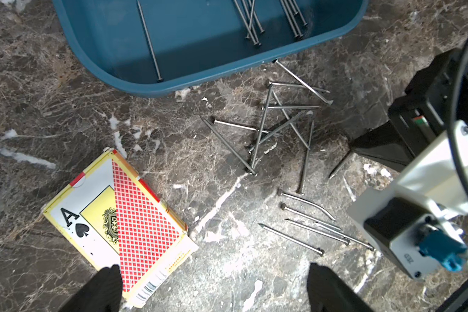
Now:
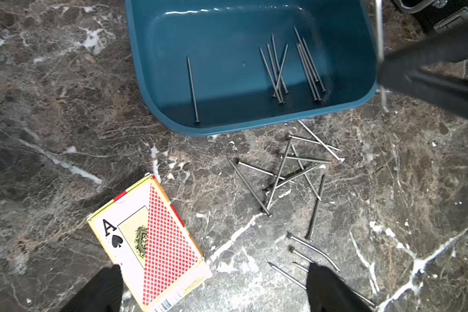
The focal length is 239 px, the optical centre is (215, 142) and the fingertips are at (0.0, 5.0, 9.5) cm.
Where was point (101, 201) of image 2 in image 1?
[58, 188]
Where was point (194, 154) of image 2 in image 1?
[162, 119]
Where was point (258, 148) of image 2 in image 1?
[235, 102]
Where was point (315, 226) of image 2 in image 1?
[306, 178]
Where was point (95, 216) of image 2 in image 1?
[51, 206]
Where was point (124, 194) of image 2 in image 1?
[82, 176]
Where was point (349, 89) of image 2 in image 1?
[332, 16]
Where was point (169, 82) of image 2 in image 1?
[117, 35]
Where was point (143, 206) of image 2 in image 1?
[107, 187]
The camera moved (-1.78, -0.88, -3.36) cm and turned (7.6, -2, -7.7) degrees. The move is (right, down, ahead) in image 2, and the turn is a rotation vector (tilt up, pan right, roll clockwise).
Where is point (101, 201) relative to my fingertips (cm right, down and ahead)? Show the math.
Match in image 1: (58, 188)
Lens distortion: small
Without the rotation = (58, 188) rotated by (-7.6, 2, 7.7) degrees = (59, 199)
Parallax in x = 59 - 101 = -42 px
Pixels from centre = 59 - 215 = -156 px
Depth = (focal length × move right - pixels from centre × move ahead) / parallax = (239 × (-1.78) - (-156) × (-3.36)) / (-42) = (-425.42 - 524.16) / (-42) = -949.58 / (-42) = 22.6 cm
Right of the camera ≈ -10.8 cm
Down from the camera ≈ 5.3 cm
From the fingertips = (right, down, depth) - fingertips = (-10.8, 5.3, 22.6) - (0.0, 5.0, 9.5) = (-10.8, 0.3, 13.1) cm
Between the fingers? no
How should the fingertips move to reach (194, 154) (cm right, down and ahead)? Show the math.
Match in image 1: (162, 119)
Lens distortion: small
Without the rotation = (162, 119) rotated by (-7.6, 2, 7.7) degrees = (172, 144)
Parallax in x = 172 - 194 = -22 px
Pixels from centre = 172 - 215 = -43 px
Depth = (focal length × move right - pixels from centre × move ahead) / parallax = (239 × (-1.78) - (-43) × (-3.36)) / (-22) = (-425.42 - 144.48) / (-22) = -569.9 / (-22) = 25.9 cm
Right of the camera = (x - centre x) × depth / focal length = (194 - 215) × 25.9 / 239 = -2.3 cm
Down from the camera = (y - centre y) × depth / focal length = (154 - 142) × 25.9 / 239 = 1.3 cm
From the fingertips = (right, down, depth) - fingertips = (-2.3, 1.3, 25.9) - (0.0, 5.0, 9.5) = (-2.3, -3.7, 16.4) cm
Between the fingers? no
